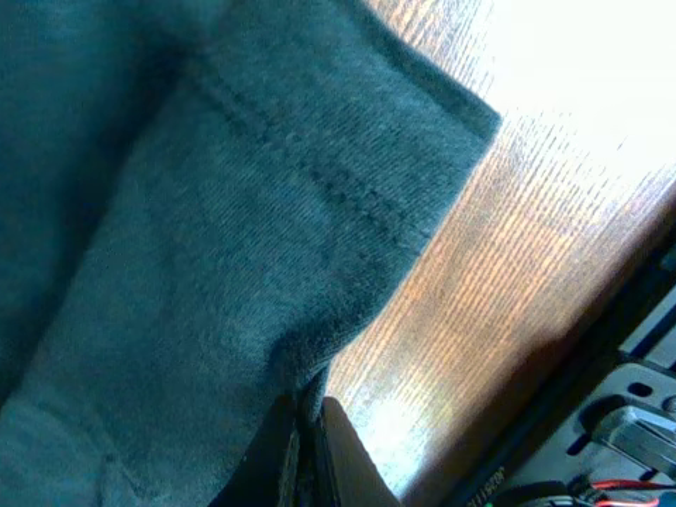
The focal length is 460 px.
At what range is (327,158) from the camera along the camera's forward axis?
16.3 cm

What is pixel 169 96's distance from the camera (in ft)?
0.54

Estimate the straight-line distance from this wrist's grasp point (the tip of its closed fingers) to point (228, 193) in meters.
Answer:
0.10

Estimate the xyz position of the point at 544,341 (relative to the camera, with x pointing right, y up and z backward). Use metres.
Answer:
(0.096, -0.041, -0.221)

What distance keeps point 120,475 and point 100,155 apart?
15.0 centimetres

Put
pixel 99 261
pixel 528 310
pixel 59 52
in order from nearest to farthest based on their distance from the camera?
pixel 59 52
pixel 99 261
pixel 528 310

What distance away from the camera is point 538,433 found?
22.1cm

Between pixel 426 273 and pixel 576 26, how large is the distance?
0.347 ft

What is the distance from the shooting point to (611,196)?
0.19 m

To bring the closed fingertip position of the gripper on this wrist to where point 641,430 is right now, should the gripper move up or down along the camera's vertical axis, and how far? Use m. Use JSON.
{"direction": "down", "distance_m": 0.041}

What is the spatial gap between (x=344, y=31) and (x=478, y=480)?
0.747 ft

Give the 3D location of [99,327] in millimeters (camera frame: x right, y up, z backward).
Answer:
(-105, -33, -193)

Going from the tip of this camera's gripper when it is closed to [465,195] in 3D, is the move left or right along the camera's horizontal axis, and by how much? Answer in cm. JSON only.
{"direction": "right", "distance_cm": 5.8}

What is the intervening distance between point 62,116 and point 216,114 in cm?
6.1

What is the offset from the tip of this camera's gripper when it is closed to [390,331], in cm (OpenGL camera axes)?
(3.1, -0.2, -12.0)

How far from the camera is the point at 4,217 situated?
0.589ft

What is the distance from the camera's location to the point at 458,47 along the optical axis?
0.16 metres

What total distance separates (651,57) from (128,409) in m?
0.25

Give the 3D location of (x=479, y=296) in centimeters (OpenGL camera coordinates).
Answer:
(6.2, -1.9, -20.9)

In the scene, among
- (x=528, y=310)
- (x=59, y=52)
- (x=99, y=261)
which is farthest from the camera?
(x=528, y=310)

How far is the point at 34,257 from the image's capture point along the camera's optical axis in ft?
0.61

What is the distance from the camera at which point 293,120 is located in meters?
0.16

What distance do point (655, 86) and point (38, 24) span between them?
0.727ft

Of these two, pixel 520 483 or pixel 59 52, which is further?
pixel 520 483

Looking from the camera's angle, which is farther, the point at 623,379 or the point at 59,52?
the point at 623,379

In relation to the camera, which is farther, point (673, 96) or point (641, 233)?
point (641, 233)

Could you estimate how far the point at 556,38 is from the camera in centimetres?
16.4
